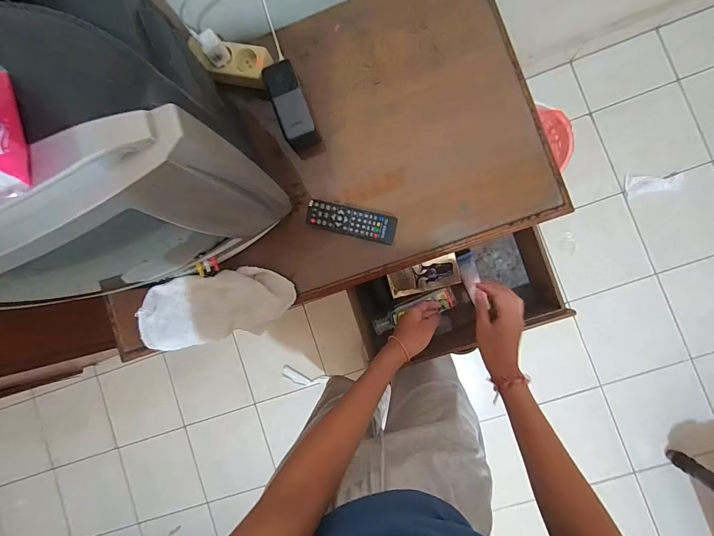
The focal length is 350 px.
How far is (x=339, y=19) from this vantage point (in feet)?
1.974

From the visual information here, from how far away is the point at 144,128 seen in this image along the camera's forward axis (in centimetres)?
27.1

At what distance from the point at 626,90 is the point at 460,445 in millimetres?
1512

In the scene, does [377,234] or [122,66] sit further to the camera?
[377,234]

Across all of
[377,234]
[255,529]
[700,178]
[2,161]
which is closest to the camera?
[2,161]

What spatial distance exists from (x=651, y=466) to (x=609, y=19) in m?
1.513

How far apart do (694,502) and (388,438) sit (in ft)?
4.280

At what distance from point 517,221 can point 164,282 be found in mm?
605

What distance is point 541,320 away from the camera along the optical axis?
0.627 m

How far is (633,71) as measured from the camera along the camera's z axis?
1.284m

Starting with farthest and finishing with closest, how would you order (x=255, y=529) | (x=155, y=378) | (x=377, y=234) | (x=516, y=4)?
(x=155, y=378) → (x=516, y=4) → (x=377, y=234) → (x=255, y=529)

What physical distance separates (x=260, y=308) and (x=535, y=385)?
1.095m

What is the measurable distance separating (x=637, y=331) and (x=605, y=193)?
50.9 centimetres

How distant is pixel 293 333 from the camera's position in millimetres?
1322

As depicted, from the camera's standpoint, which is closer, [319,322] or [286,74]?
[286,74]

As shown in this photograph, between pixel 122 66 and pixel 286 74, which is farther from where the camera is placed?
pixel 286 74

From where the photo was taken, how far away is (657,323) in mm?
1215

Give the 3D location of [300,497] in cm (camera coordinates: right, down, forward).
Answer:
(-5.4, 21.7, 33.0)

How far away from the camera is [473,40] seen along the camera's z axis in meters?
0.579

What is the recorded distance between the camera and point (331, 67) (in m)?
0.605

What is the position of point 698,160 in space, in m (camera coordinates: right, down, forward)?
(1.155, -0.363, 1.180)

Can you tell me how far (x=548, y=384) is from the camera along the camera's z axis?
124.3 cm

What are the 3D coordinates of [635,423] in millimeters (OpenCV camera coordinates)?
(934, 521, 1171)
